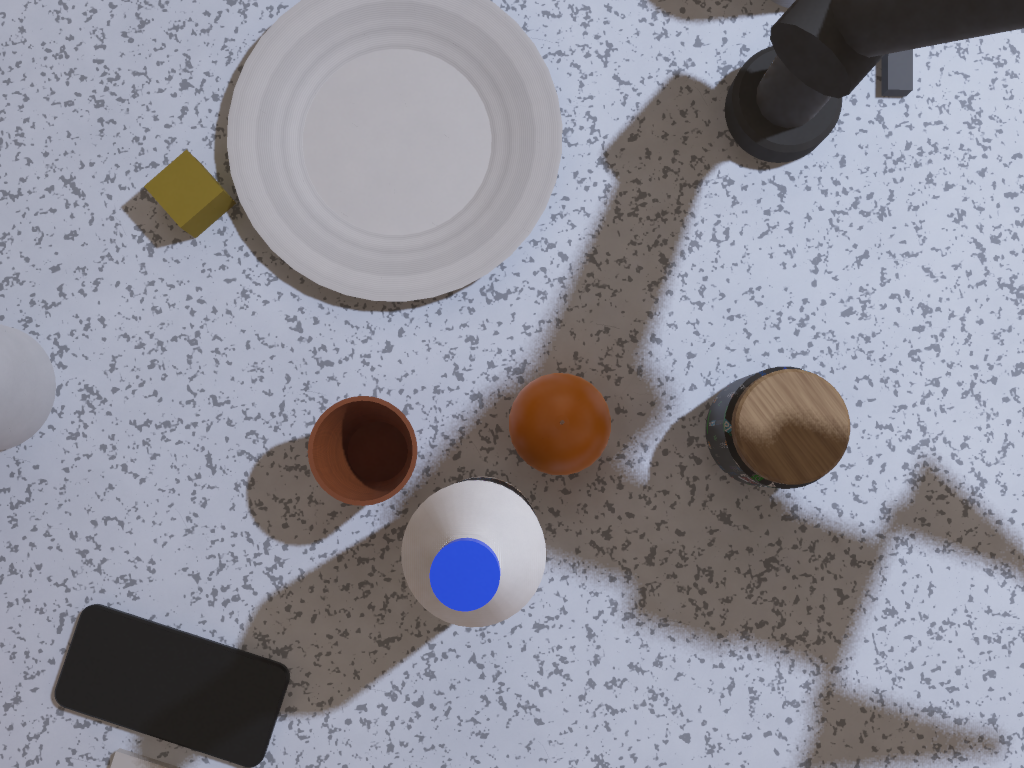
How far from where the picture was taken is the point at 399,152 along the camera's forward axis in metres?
0.807

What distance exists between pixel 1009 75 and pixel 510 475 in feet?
1.471

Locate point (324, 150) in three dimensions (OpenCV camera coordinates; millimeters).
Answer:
(-130, -162, 807)

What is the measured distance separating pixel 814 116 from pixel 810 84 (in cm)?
11.4

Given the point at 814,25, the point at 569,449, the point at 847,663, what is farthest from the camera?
the point at 847,663

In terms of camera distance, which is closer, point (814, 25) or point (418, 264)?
point (814, 25)

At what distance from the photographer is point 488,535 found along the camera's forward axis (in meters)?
0.555

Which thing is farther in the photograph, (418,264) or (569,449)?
(418,264)

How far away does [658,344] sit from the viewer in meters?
0.802

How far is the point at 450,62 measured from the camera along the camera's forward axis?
81.0cm

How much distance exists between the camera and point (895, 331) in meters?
0.803

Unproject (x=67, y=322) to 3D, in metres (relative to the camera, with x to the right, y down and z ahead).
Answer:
(-0.308, -0.043, 0.803)

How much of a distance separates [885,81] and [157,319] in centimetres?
53.1

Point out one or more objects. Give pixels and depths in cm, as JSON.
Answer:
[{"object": "block", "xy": [897, 74], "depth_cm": 80.0}, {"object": "jar", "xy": [778, 428], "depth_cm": 70.1}]

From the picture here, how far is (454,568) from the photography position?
49.3 cm

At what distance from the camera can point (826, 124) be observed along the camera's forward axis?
2.548 ft

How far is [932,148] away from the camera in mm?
811

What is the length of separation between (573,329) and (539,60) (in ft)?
0.609
